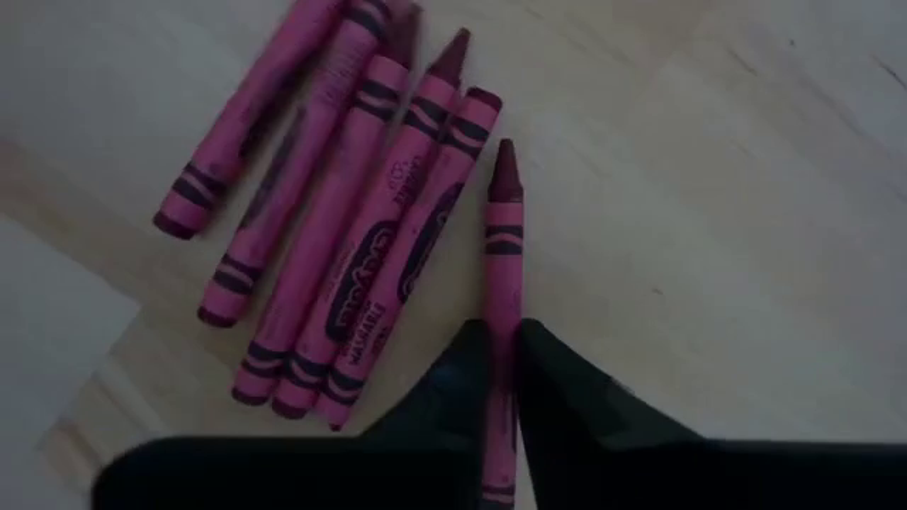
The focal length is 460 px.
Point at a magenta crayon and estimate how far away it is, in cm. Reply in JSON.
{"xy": [391, 193], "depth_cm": 9.1}
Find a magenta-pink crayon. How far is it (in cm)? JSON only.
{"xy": [360, 33], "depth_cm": 8.8}
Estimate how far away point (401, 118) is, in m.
0.098
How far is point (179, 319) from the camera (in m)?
0.097
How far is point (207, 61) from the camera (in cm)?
9.1
